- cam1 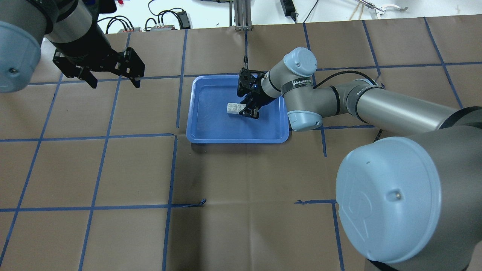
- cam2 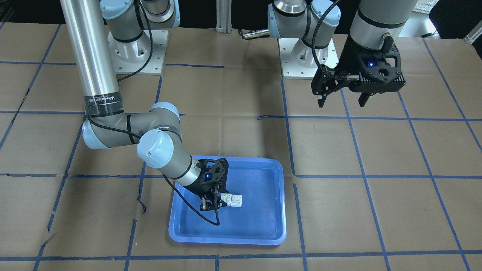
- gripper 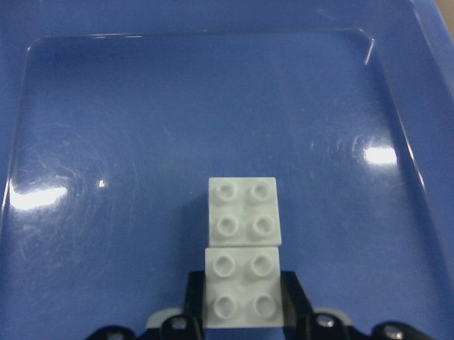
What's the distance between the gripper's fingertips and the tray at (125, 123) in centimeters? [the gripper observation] 10.9 centimetres
